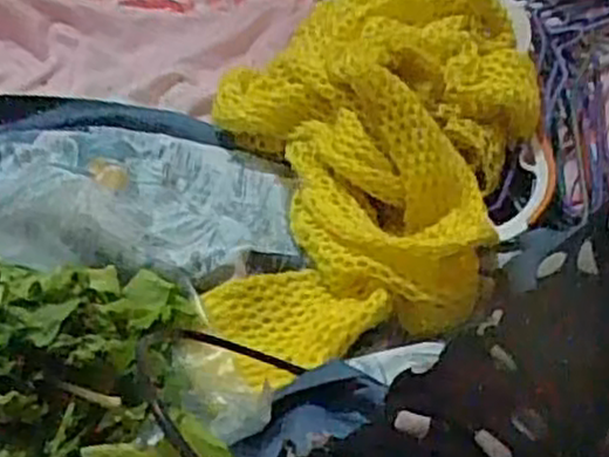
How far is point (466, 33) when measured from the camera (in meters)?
0.627

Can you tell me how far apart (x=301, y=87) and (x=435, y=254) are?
181 millimetres

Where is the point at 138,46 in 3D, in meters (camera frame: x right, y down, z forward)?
(-0.144, -0.159, 0.758)

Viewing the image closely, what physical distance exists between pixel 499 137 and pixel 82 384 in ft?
1.120

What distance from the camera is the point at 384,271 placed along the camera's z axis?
49.6 centimetres

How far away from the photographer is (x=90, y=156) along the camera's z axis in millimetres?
596

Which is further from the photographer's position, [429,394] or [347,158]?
[347,158]

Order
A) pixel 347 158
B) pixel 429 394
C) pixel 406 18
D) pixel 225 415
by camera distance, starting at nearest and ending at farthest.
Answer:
pixel 429 394, pixel 225 415, pixel 347 158, pixel 406 18

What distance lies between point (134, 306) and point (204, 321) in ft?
0.133

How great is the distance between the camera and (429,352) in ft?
1.572

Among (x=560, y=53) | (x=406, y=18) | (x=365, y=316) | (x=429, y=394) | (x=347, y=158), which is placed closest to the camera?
(x=429, y=394)

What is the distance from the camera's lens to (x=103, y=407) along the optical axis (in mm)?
399

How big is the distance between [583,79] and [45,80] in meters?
0.463

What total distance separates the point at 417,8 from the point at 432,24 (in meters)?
0.021

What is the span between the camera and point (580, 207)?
60.6 cm

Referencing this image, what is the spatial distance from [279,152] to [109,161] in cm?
11.8

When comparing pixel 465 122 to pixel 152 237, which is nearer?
pixel 152 237

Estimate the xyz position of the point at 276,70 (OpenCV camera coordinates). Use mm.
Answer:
(-19, -114, 620)

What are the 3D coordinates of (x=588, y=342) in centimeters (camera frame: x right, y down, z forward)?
(8.9, 3.6, 25.8)

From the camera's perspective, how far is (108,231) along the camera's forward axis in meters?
0.514

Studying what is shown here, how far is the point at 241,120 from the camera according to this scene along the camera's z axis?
1.955ft

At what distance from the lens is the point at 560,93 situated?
2.226ft

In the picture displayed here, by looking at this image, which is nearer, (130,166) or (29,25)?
(130,166)
